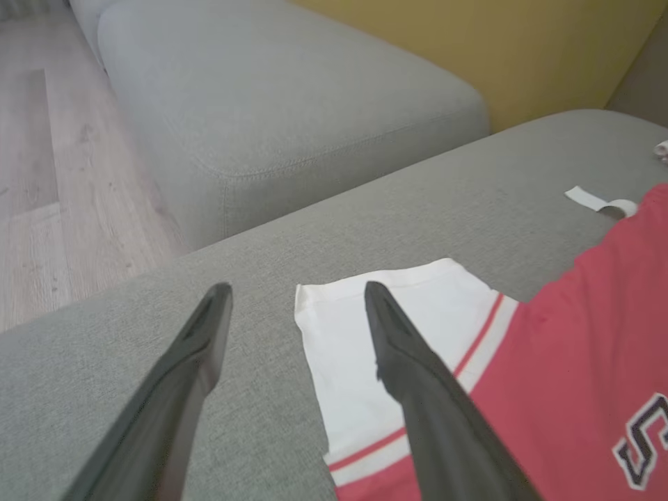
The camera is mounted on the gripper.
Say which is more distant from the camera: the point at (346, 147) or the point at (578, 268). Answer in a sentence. The point at (346, 147), it's more distant.
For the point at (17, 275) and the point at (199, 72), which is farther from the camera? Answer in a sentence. The point at (17, 275) is further.
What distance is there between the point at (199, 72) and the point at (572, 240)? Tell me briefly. Roughly 611 mm in a straight line.
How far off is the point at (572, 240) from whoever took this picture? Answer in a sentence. I'd estimate 314 mm.
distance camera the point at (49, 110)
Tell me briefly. Looks like 1219 mm.
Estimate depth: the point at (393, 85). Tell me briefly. 591 mm.
